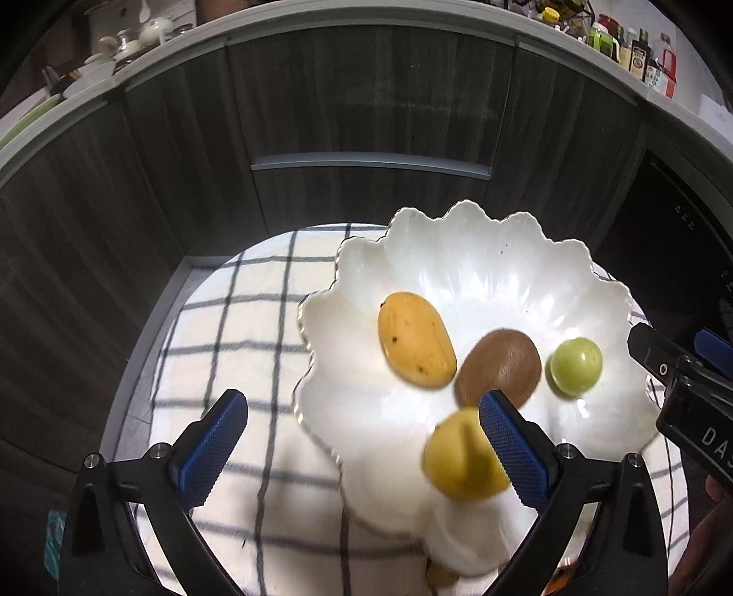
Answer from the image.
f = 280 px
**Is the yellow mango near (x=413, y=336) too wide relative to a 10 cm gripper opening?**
no

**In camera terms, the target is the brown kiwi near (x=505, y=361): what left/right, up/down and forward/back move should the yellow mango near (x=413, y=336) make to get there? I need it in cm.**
5.6 cm right, 1.5 cm down and 2.9 cm back

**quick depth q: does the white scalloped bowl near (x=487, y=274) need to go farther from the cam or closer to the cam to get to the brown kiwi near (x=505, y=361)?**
closer

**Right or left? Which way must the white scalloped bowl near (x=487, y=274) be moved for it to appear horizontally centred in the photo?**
left

